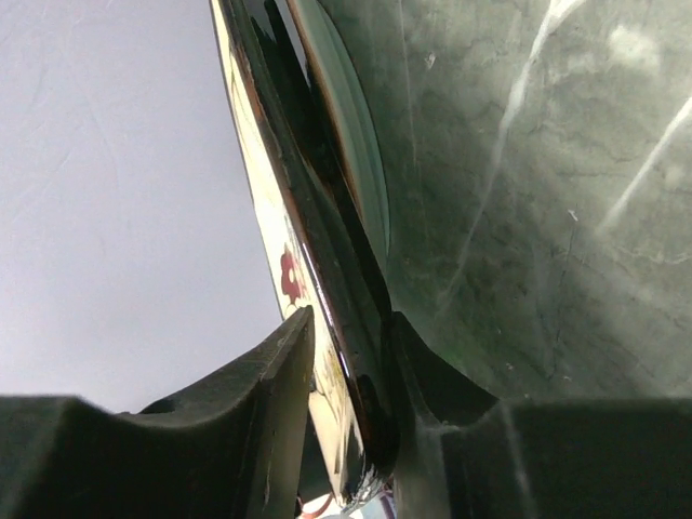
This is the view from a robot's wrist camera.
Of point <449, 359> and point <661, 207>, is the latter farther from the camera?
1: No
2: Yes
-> 1: No
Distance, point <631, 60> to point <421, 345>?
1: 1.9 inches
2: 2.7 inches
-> 2: 2.7 inches
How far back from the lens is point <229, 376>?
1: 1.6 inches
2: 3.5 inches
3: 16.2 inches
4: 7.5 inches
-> 2: 3.5 inches
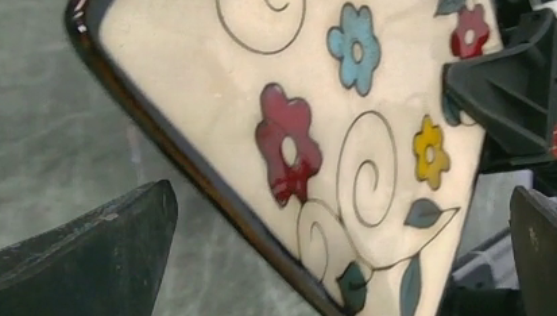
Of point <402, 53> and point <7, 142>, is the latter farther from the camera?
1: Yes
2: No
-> 1: Yes
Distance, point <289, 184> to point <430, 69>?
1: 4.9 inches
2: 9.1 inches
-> 1: 4.9 inches
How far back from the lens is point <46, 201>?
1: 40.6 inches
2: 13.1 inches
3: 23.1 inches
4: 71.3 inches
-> 2: 13.1 inches
